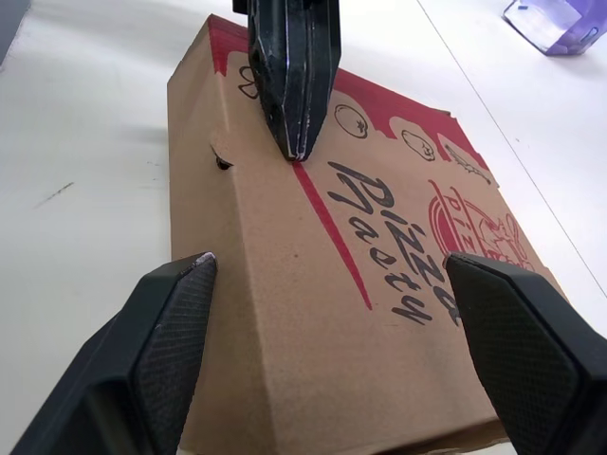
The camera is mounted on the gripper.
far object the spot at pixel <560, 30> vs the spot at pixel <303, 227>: spot at pixel <560, 30>
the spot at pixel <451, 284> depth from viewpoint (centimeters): 11
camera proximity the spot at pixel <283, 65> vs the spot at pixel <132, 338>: spot at pixel <132, 338>
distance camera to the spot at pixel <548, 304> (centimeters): 7
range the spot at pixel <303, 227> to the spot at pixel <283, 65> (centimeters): 6
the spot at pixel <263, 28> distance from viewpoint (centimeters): 13
